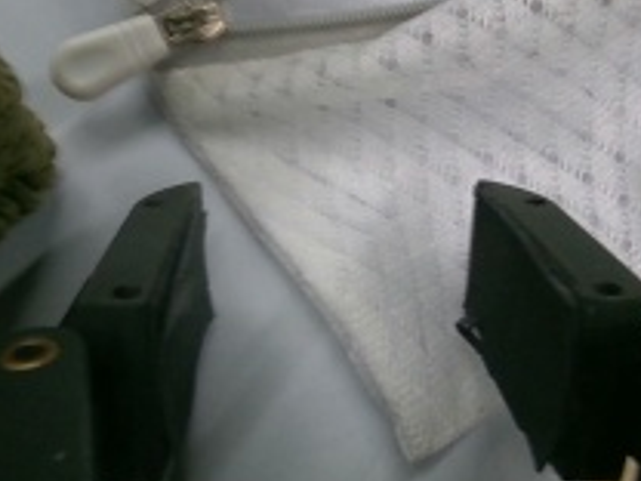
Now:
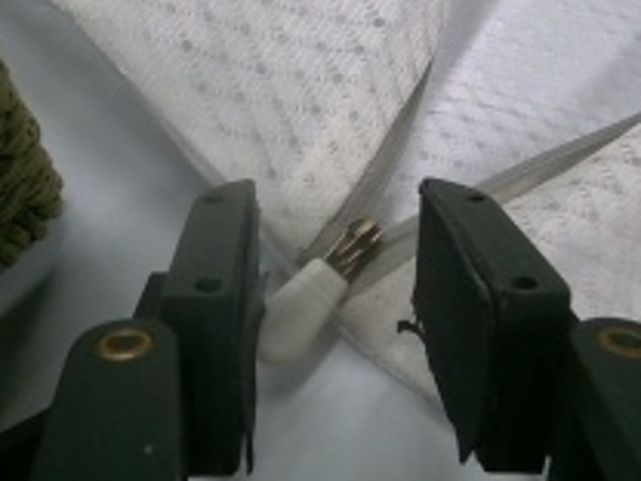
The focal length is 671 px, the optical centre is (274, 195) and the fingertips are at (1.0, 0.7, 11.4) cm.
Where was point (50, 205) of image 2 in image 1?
[41, 173]
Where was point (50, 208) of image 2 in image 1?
[42, 177]
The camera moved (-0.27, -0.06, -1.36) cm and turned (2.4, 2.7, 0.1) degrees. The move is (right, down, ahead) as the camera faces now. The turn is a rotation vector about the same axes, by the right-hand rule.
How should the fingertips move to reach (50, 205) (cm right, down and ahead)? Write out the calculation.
Same point in image 1: (41, 173)
Lens distortion: small
With the camera's turn undone = (41, 173) rotated by (-2.4, -2.7, -0.1) degrees = (5, 201)
Disparity in x = 5 − 50 = -45 px
Pixels from centre = 5 − 274 = -269 px
Depth = (focal length × move right − pixels from centre × move ahead) ÷ disparity = (671 × (-0.27) − (-269) × (-1.36)) ÷ (-45) = (-181.17 − 365.84) ÷ (-45) = -547.01 ÷ (-45) = 12.2 cm
Right of the camera = (x − centre x) × depth ÷ focal length = (50 − 274) × 12.2 ÷ 671 = -4.1 cm
Down from the camera = (y − centre y) × depth ÷ focal length = (205 − 195) × 12.2 ÷ 671 = 0.2 cm
From the fingertips = (right, down, depth) − fingertips = (-4.1, 0.2, 12.2) − (1.0, 0.7, 11.4) = (-5.1, -0.5, 0.8) cm
Would the fingertips close on that exact spot? no
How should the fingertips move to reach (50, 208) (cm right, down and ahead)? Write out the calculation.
Same point in image 1: (42, 177)
Lens distortion: small
With the camera's turn undone = (42, 177) rotated by (-2.4, -2.7, -0.1) degrees = (6, 205)
Disparity in x = 6 − 50 = -44 px
Pixels from centre = 6 − 274 = -268 px
Depth = (focal length × move right − pixels from centre × move ahead) ÷ disparity = (671 × (-0.27) − (-268) × (-1.36)) ÷ (-44) = (-181.17 − 364.48) ÷ (-44) = -545.65 ÷ (-44) = 12.4 cm
Right of the camera = (x − centre x) × depth ÷ focal length = (50 − 274) × 12.4 ÷ 671 = -4.1 cm
Down from the camera = (y − centre y) × depth ÷ focal length = (208 − 195) × 12.4 ÷ 671 = 0.2 cm
From the fingertips = (right, down, depth) − fingertips = (-4.1, 0.2, 12.4) − (1.0, 0.7, 11.4) = (-5.1, -0.5, 1.0) cm
Would the fingertips close on that exact spot? no
